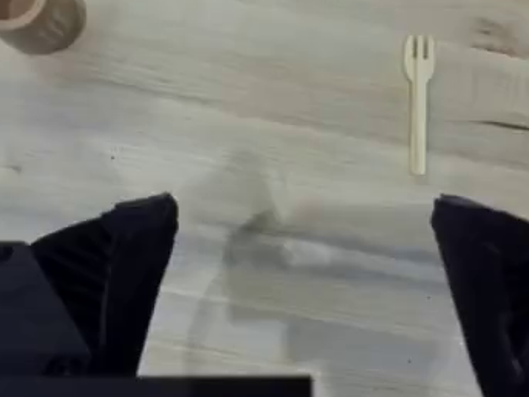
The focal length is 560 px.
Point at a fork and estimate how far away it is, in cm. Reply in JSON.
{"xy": [418, 101], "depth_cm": 44.9}
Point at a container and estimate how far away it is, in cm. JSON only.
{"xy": [23, 5], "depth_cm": 41.6}
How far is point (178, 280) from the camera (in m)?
0.428
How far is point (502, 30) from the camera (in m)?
0.463
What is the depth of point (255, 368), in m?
0.427
